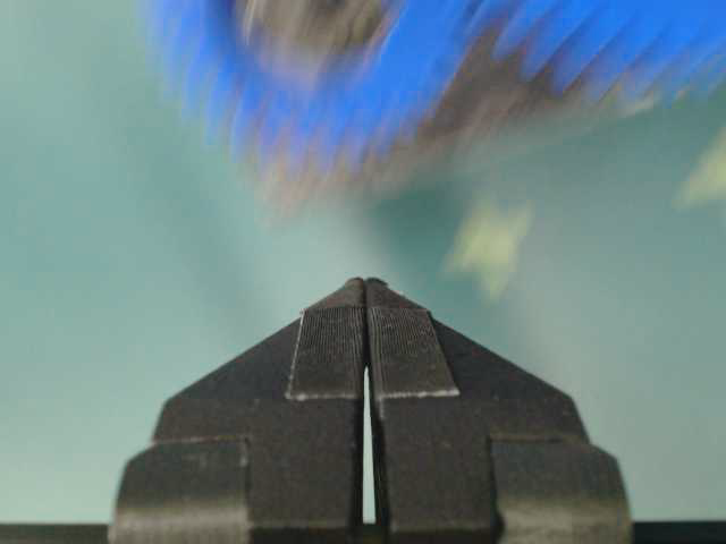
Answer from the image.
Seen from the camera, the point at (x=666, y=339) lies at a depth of 8.7 in.
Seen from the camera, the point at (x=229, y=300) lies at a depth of 9.5 in.
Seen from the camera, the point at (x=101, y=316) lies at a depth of 10.0 in.
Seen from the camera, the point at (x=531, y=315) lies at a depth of 8.9 in.
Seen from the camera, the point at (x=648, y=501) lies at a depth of 9.8 in.
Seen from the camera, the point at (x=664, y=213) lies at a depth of 8.1 in.
